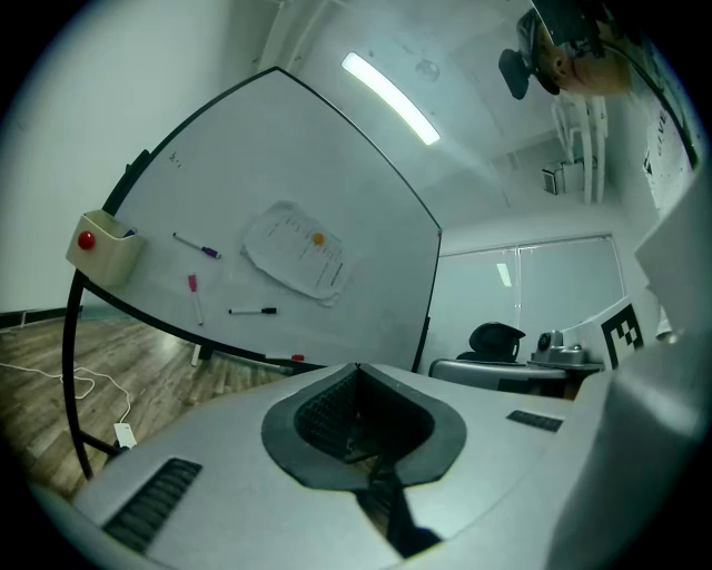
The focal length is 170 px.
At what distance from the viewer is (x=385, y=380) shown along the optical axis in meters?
0.083

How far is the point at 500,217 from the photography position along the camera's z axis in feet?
5.778

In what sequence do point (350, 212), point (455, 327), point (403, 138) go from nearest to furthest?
point (350, 212)
point (403, 138)
point (455, 327)

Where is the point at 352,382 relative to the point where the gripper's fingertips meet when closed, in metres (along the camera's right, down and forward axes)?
(-0.010, 0.007, -0.015)

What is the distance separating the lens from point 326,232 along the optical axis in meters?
0.485

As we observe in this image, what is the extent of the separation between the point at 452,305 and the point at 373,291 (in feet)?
5.842

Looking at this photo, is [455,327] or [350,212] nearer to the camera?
[350,212]

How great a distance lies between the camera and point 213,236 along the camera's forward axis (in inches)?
11.91

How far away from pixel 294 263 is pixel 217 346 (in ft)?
0.906

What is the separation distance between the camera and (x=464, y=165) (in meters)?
1.478

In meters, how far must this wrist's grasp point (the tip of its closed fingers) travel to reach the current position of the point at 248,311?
0.352

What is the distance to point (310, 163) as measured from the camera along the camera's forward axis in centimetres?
44.6

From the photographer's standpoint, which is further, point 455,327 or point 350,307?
point 455,327

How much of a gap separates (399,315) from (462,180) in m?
2.014

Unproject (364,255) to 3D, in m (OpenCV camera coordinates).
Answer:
(0.031, -0.100, 0.580)

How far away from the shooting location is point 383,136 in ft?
4.977

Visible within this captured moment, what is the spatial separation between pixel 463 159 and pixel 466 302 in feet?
5.424

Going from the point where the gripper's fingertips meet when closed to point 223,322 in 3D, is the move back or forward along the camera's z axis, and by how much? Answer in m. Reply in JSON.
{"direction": "forward", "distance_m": 0.208}

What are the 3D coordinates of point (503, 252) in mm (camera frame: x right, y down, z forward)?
(1808, -390, 1653)

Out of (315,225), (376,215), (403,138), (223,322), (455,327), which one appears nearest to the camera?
(223,322)

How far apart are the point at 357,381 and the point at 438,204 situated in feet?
8.570

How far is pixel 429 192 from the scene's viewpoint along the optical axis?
6.537ft

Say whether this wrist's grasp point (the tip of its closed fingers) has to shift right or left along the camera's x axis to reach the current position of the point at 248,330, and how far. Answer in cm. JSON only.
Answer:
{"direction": "left", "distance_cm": 26.1}

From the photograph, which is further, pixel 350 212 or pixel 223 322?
pixel 350 212

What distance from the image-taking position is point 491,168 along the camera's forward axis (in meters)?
1.355

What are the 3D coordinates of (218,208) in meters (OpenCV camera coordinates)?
(-0.313, -0.173, 0.305)

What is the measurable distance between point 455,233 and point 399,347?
2.250 metres
